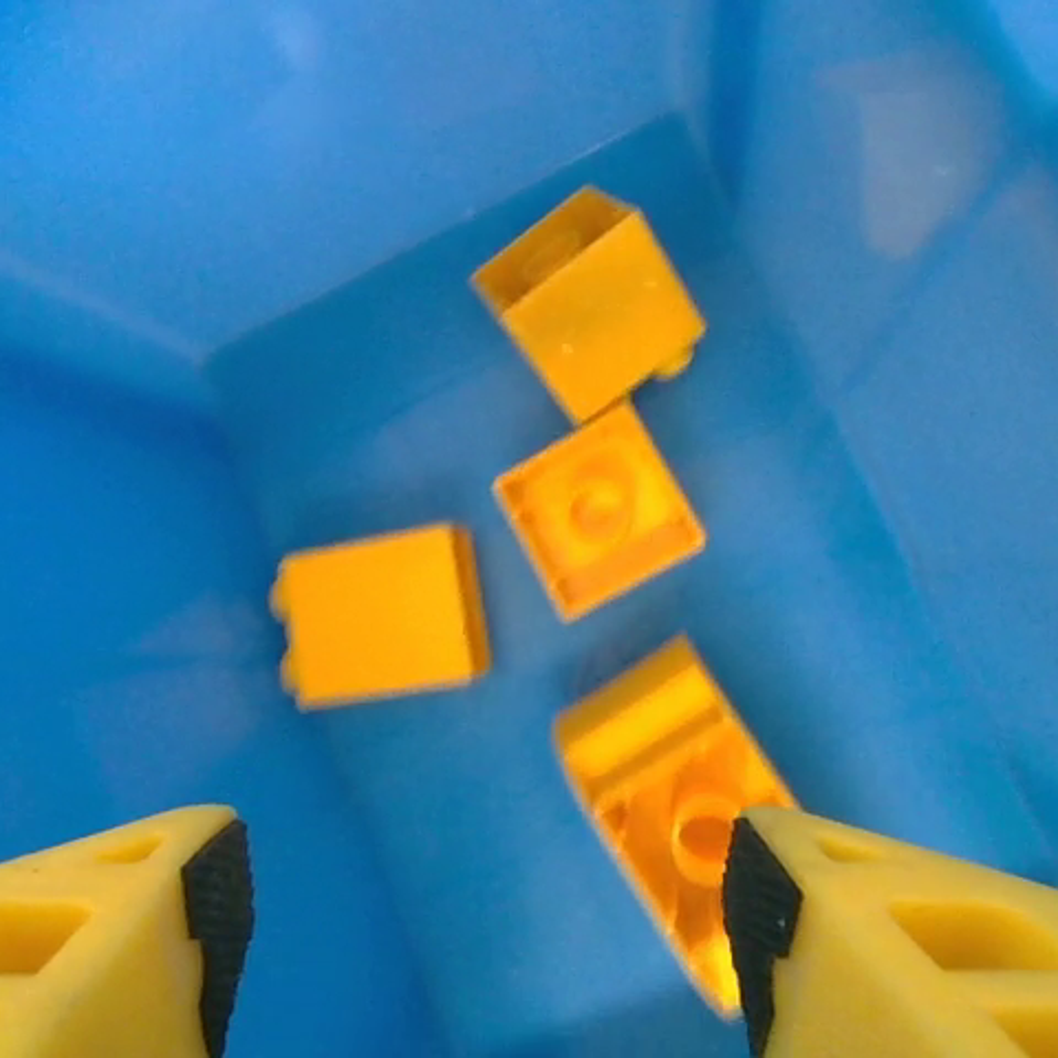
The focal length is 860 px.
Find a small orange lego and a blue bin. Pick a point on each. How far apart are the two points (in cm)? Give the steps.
Small orange lego: pixel (587, 292), depth ≈ 16.4 cm
Blue bin: pixel (131, 329), depth ≈ 18.6 cm
Gap across the image ≈ 9.6 cm
Depth gap = 18.6 − 16.4 = 2.2 cm
Distance = √(gap across the image² + depth gap²) = √(9.6² + 2.2²) = 9.8 cm
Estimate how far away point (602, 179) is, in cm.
19.0
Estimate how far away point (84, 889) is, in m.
0.071
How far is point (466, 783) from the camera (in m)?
0.187
